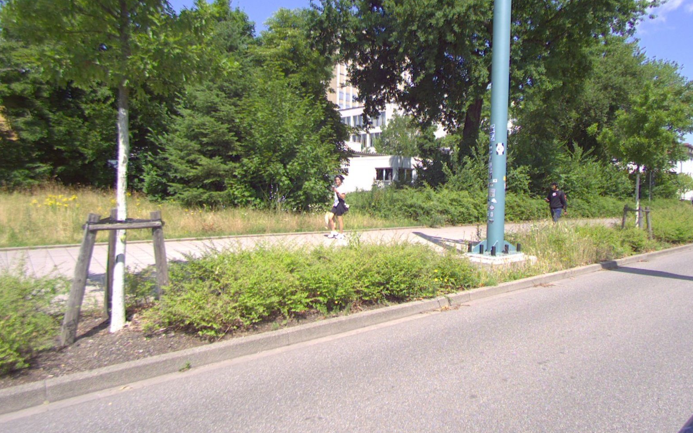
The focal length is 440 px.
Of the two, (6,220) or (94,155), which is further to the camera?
(94,155)

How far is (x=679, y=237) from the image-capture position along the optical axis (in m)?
13.3

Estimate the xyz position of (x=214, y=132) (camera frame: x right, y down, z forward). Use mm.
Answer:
(-4535, -2765, 15129)

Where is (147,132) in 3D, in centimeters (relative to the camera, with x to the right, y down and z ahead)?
(-860, -352, 1918)

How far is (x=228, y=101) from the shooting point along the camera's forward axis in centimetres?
1579

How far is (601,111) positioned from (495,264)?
24165 mm

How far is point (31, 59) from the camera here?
13.7 ft

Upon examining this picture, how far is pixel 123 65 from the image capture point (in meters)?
4.08

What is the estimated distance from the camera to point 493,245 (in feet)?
27.4

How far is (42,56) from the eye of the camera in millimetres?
4290

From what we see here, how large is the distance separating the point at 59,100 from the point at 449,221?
17.8 meters

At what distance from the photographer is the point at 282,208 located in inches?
594

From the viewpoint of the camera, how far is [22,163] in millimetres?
18063

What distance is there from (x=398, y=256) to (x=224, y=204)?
10906mm

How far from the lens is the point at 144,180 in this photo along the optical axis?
717 inches

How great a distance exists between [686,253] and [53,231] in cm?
1527

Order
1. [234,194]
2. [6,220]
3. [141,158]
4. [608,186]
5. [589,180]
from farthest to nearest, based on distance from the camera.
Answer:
[608,186]
[589,180]
[141,158]
[234,194]
[6,220]

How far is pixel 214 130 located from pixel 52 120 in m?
8.12

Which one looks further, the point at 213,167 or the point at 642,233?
the point at 213,167

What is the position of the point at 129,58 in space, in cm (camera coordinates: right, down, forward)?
(-192, -134, 389)

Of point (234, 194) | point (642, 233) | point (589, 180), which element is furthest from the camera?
point (589, 180)

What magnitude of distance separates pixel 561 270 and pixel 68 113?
19035 millimetres

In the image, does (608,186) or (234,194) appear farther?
(608,186)
